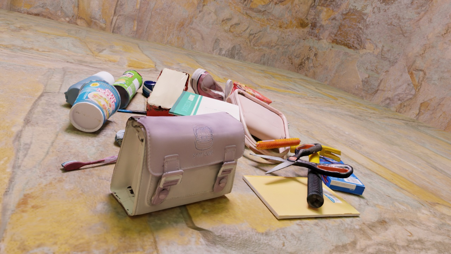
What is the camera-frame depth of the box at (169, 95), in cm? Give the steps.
Opposite edges: (178, 71), (156, 116)
Actual size parallel to the image plane: about 13.9 cm
Apparent size = sqrt((178 - 156)^2 + (116 - 71)^2) = 50 px
Focal length: about 320 px
Distance = focal length * actual size / apparent size = 320 * 13.9 / 50 = 89.0 cm
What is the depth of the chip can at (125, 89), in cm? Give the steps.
Opposite edges: (141, 76), (119, 108)
Actual size parallel to the image plane: about 11.8 cm
Apparent size = sqrt((141 - 119)^2 + (108 - 76)^2) = 39 px
Distance = focal length * actual size / apparent size = 320 * 11.8 / 39 = 96.8 cm
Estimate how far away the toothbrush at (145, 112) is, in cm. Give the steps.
Opposite edges: (118, 109), (175, 115)
Actual size parallel to the image plane: about 16.2 cm
Apparent size = sqrt((175 - 118)^2 + (115 - 109)^2) = 57 px
Distance = focal length * actual size / apparent size = 320 * 16.2 / 57 = 90.9 cm
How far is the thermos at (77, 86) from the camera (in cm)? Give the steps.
Opposite edges: (65, 99), (112, 75)
Actual size parallel to the image plane: about 14.4 cm
Apparent size = sqrt((112 - 65)^2 + (99 - 75)^2) = 53 px
Distance = focal length * actual size / apparent size = 320 * 14.4 / 53 = 86.9 cm
